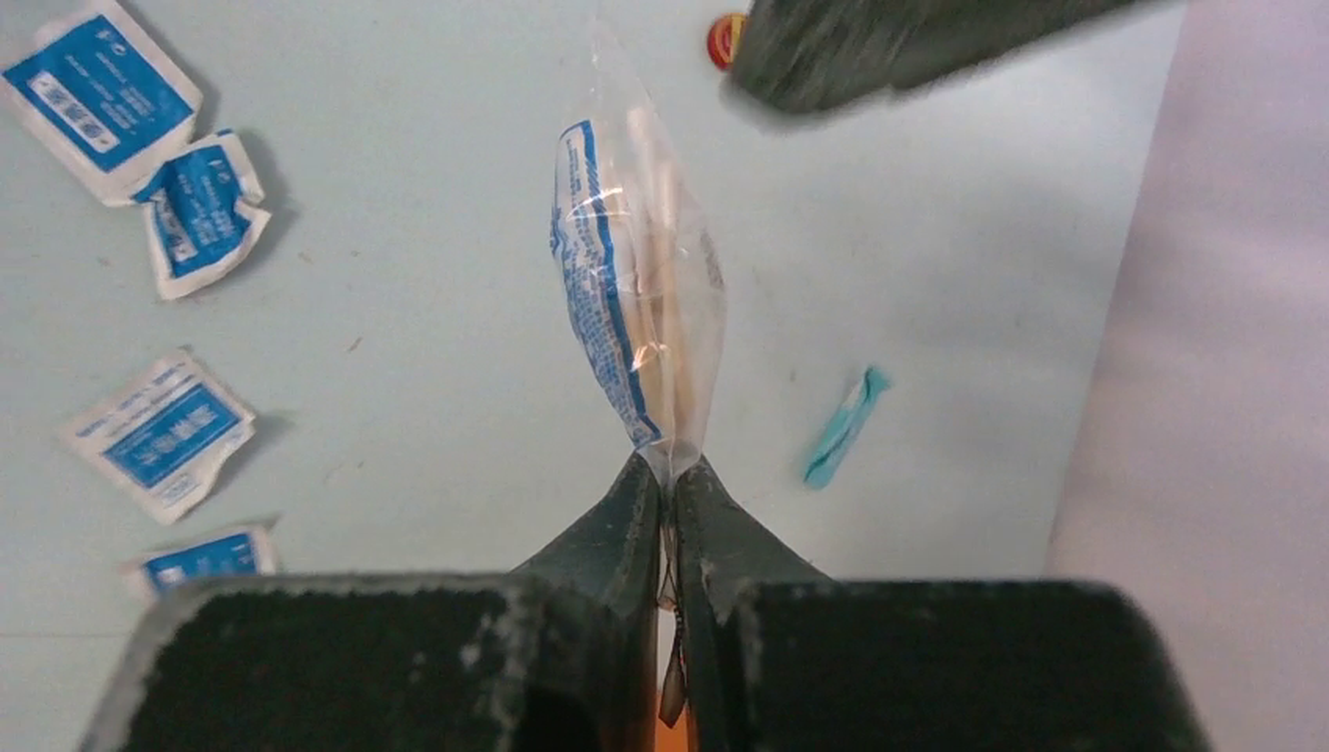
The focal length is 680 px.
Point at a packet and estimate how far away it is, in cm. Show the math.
Location: (159, 434)
Edges: (116, 483), (212, 378)
Size in the image = sqrt((212 - 116)**2 + (483 - 378)**2) = 142 px
True size ~ 5.0 cm
Depth = focal length * true size / size in the image = 680 * 5.0 / 142 = 23.9 cm
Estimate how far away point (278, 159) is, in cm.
25.0
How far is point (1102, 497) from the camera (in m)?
0.447
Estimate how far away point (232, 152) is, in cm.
23.9
